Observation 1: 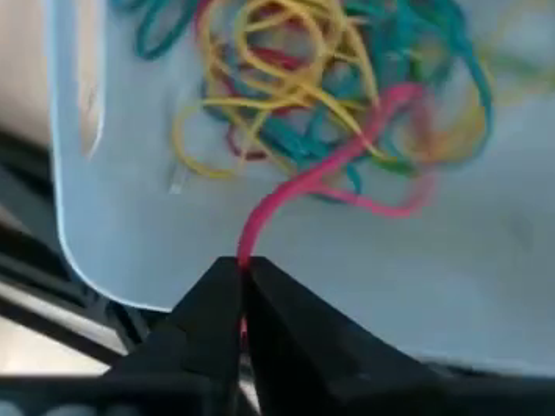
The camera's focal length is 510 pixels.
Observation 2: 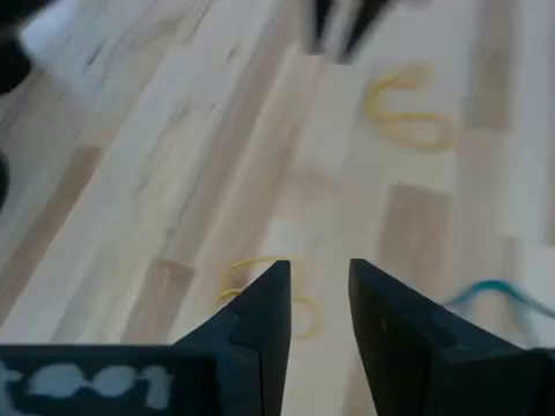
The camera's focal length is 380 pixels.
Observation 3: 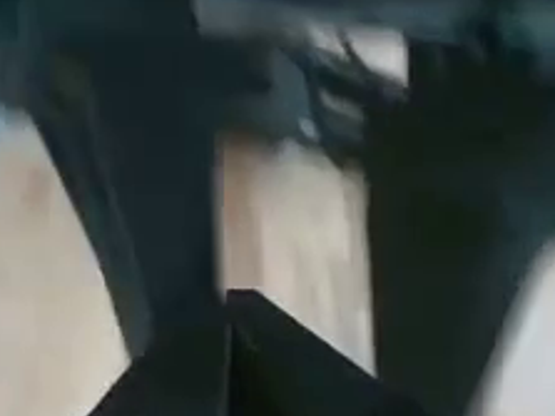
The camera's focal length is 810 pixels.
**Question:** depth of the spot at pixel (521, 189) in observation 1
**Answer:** Around 221 mm.

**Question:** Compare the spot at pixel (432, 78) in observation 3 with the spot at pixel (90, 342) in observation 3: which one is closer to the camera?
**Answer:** The spot at pixel (432, 78) in observation 3.

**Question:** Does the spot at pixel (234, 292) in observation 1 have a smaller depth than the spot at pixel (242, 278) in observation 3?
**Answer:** Yes.

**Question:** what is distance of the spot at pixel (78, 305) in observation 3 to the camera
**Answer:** Around 339 mm.

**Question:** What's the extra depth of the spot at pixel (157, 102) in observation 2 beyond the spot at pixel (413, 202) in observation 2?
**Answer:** Around 79 mm.

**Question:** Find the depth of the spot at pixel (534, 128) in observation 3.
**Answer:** Around 133 mm.

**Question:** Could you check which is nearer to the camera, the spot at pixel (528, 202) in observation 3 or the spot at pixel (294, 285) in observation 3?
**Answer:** The spot at pixel (528, 202) in observation 3.

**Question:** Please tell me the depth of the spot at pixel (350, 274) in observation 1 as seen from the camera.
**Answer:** Around 191 mm.

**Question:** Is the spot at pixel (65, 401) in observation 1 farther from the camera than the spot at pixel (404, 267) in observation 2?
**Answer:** No.

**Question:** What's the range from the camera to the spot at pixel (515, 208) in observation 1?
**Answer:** Around 225 mm.

